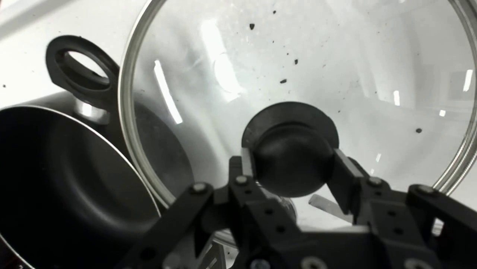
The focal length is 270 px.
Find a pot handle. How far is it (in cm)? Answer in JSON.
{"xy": [93, 89], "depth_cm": 22.9}
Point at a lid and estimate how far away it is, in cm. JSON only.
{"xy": [366, 59], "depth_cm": 27.6}
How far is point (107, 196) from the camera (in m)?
0.42
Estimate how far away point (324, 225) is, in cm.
36.1
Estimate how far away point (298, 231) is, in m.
0.09
